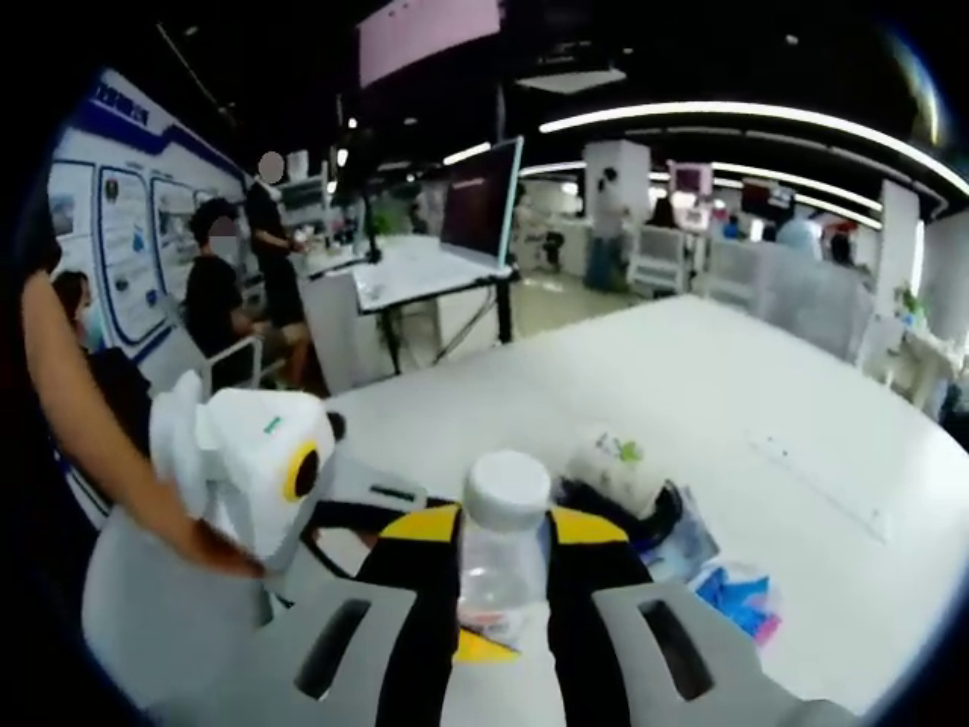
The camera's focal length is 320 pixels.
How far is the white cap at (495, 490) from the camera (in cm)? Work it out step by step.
True size ≈ 3.0 cm
Edge pixels: (465, 490), (550, 490)
Apparent size = 550 - 465 = 85 px
Distance = focal length × true size / apparent size = 320 × 3.0 / 85 = 11.3 cm
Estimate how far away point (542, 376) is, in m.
0.512
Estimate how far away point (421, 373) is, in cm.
54.2
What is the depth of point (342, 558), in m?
0.236
